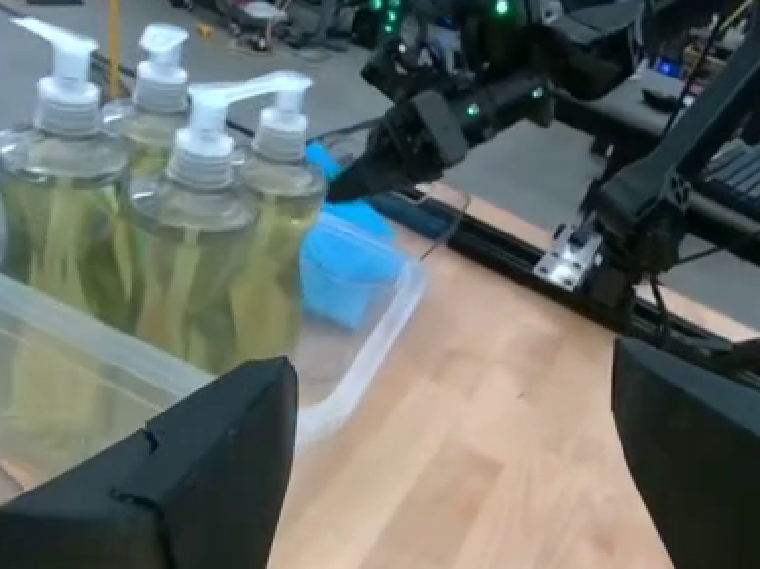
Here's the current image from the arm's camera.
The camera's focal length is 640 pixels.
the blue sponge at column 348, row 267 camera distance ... 43.7 centimeters.
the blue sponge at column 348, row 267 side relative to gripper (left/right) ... Left.
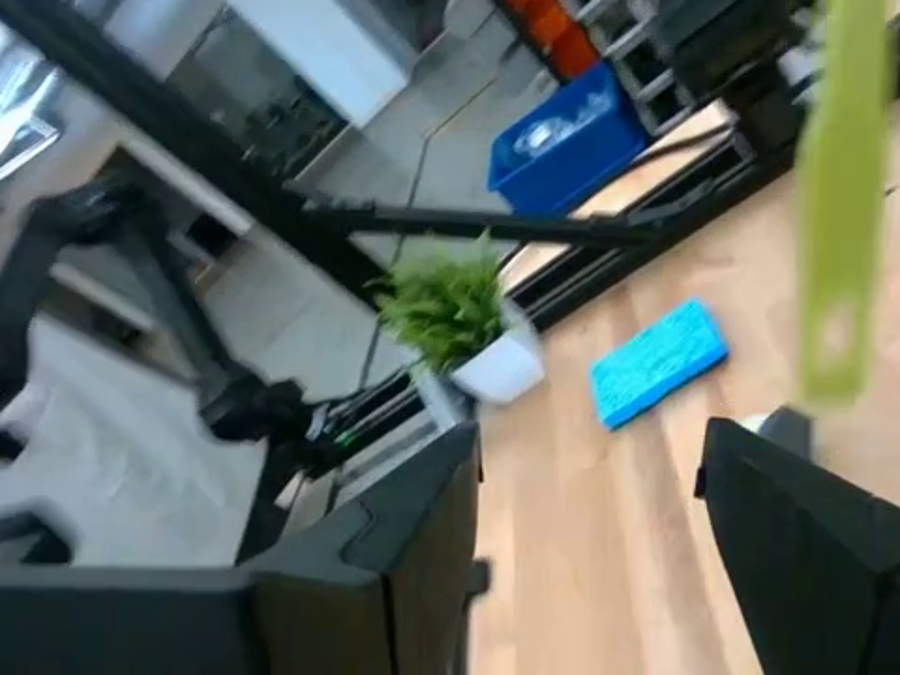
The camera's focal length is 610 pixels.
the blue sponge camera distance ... 43.9 centimeters.
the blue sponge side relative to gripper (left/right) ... Right.
